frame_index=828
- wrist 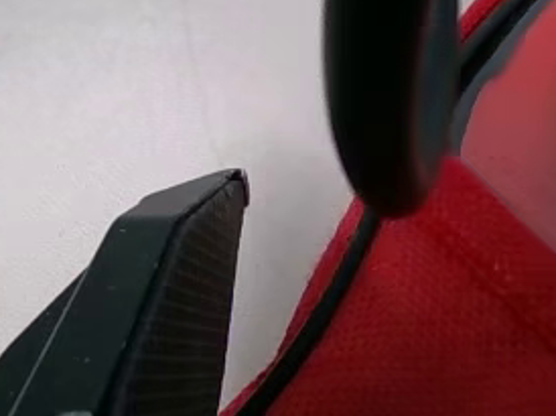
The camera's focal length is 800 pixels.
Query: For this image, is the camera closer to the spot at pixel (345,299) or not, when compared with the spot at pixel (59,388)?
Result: no
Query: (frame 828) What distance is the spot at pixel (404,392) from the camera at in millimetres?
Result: 94
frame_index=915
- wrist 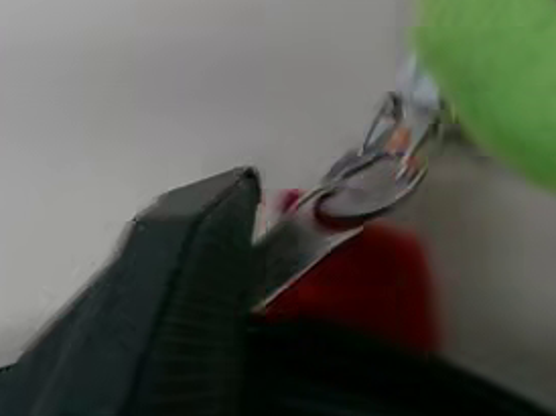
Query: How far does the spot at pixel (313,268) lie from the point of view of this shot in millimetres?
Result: 102
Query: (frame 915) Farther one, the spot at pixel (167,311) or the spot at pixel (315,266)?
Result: spot at pixel (315,266)
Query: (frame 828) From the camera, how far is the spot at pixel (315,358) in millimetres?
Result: 101
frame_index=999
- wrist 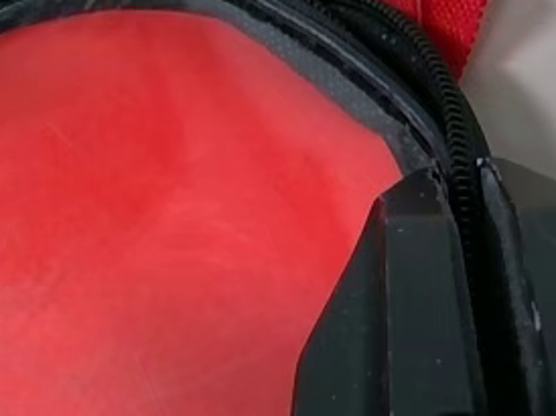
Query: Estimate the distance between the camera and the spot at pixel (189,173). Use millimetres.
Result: 121
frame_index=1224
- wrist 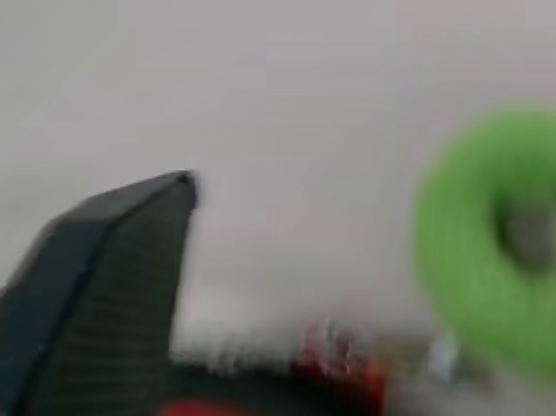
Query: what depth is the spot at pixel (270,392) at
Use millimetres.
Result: 198
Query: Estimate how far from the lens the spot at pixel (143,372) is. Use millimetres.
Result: 87
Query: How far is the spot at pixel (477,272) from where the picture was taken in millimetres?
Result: 182
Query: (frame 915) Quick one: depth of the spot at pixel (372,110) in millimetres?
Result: 114
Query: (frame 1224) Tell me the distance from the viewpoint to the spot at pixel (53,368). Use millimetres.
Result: 68
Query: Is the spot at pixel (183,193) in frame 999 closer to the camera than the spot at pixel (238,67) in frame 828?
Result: yes
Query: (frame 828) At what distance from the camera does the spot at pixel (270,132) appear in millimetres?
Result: 142
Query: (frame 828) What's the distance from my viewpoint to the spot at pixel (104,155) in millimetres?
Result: 149
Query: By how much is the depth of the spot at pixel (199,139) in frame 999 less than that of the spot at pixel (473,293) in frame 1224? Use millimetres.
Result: 59
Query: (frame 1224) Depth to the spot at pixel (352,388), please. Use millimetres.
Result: 194
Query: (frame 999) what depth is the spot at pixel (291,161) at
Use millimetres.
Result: 111
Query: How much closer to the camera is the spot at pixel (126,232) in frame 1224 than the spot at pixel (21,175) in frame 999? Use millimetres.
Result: 54
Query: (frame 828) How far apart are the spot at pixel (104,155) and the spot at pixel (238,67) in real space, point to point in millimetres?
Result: 29
